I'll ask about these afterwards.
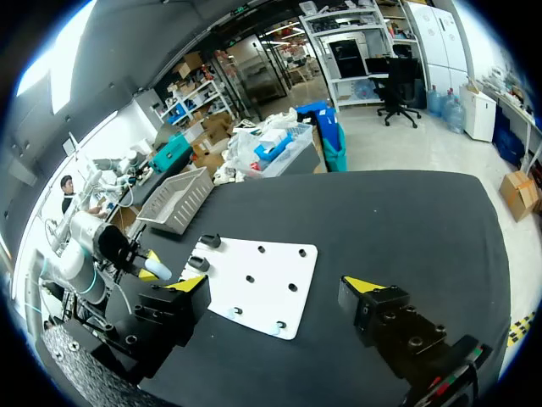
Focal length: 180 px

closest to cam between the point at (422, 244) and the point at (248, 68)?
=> The point at (422, 244).
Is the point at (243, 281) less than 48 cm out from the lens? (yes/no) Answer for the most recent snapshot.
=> Yes.
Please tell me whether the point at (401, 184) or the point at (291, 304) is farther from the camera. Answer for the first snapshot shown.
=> The point at (401, 184).
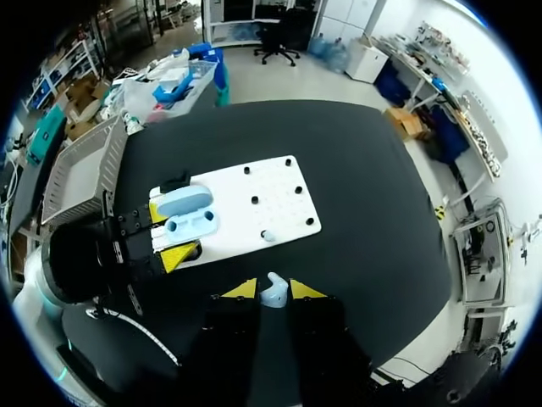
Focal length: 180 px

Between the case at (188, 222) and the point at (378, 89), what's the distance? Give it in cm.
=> About 305.1 cm.
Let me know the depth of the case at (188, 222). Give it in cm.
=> About 13.4 cm.
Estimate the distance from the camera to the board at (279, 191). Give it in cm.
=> About 31.7 cm.
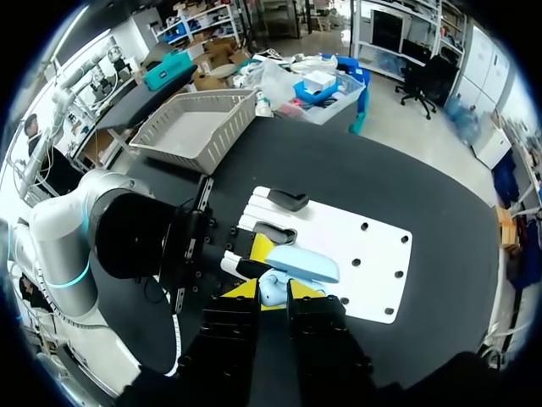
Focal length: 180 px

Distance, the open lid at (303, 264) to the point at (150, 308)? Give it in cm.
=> About 34.8 cm.
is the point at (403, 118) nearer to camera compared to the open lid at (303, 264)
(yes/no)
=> No.
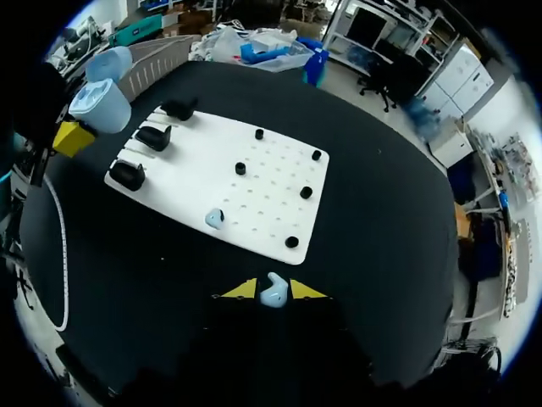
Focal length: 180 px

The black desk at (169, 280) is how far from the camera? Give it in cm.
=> About 15.8 cm.
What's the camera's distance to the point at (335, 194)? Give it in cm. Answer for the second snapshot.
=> About 33.8 cm.
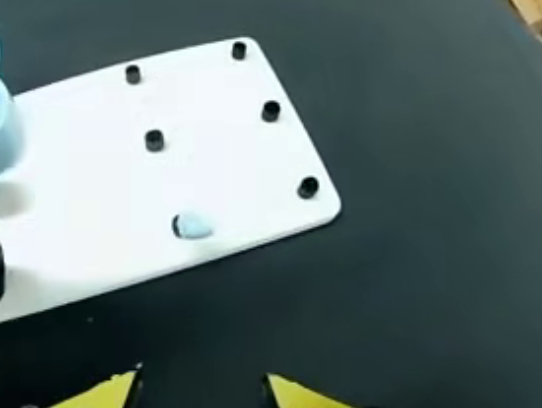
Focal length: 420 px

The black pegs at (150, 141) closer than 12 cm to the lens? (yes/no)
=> No.
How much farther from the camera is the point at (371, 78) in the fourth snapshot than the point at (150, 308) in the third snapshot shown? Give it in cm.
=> 143.0 cm.
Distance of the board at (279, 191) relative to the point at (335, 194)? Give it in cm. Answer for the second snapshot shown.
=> About 11.3 cm.
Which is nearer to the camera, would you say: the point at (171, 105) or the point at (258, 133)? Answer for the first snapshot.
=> The point at (258, 133).
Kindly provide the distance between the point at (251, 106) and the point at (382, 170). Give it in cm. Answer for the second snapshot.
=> About 36.6 cm.
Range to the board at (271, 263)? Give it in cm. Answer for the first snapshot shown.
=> About 30.1 cm.
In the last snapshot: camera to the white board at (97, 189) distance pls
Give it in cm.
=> About 23.7 cm.
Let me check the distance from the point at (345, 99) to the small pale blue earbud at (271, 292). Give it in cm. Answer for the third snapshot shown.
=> About 70.9 cm.
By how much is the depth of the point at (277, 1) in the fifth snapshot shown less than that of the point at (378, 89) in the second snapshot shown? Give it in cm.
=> 154.3 cm.
